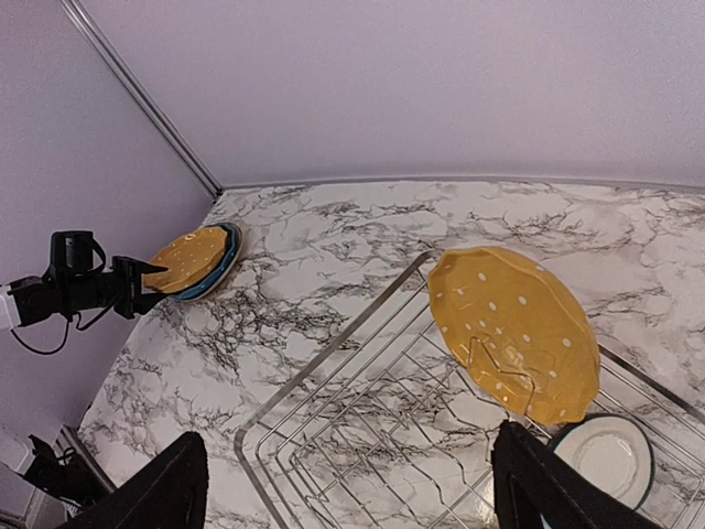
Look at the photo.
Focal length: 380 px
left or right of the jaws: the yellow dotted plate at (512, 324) That's right.
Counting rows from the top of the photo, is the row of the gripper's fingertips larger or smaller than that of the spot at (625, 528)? The row number is smaller for the gripper's fingertips.
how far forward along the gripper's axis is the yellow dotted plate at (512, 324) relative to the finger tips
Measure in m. Estimated 0.189 m.
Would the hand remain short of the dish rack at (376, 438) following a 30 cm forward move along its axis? no
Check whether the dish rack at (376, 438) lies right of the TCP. yes
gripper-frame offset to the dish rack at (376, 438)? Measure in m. The gripper should go 0.038 m right, 0.275 m down and 0.217 m forward.
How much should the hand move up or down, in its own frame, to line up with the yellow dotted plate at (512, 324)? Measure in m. It's 0.095 m down in the gripper's frame.
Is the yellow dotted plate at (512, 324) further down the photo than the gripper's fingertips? No.
